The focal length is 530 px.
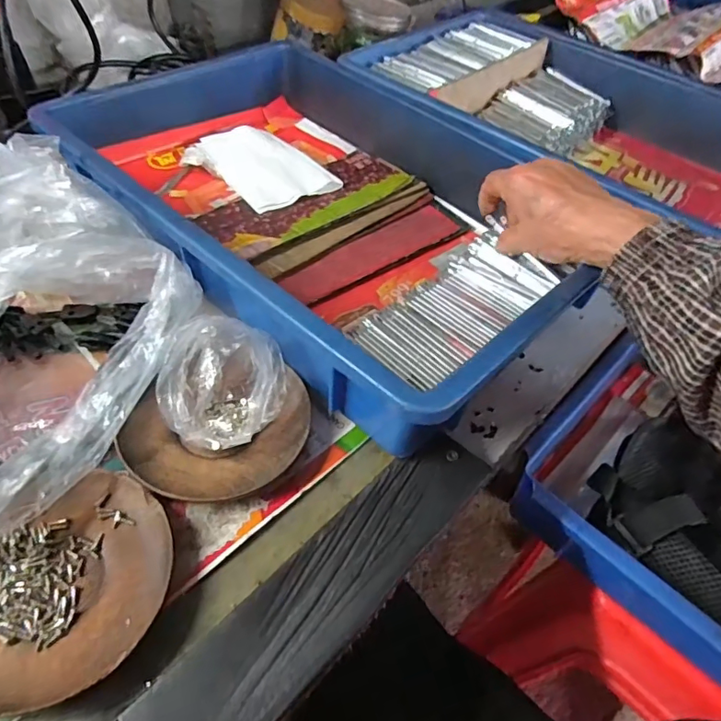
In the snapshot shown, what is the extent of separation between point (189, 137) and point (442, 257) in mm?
297

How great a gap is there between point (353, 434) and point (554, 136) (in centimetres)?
42.4

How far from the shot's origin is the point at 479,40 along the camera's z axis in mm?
643

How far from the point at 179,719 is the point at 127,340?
21.8 centimetres

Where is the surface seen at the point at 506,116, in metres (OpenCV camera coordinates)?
(0.165, -0.277, 0.600)

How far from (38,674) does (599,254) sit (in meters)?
0.382

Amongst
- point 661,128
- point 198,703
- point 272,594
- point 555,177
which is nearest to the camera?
point 198,703

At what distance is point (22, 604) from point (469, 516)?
0.853 m

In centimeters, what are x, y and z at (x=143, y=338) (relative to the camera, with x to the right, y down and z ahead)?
(-14.2, -1.4, 34.6)

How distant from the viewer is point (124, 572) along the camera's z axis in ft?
0.903

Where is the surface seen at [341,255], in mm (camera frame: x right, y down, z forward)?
(-16, -89, 447)

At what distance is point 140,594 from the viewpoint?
0.266m

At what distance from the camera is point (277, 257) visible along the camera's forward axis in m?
0.428

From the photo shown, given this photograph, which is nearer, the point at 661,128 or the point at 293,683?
the point at 293,683

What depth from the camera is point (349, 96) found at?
0.550m

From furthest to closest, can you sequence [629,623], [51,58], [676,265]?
1. [51,58]
2. [629,623]
3. [676,265]

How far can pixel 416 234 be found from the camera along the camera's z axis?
0.486 meters

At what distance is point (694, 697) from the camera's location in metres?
0.406

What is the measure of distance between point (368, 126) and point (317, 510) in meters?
0.413

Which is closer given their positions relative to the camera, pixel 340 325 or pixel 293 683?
pixel 293 683

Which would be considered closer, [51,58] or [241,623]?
[241,623]

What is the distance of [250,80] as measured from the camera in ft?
1.838

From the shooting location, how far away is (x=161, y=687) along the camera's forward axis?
243mm
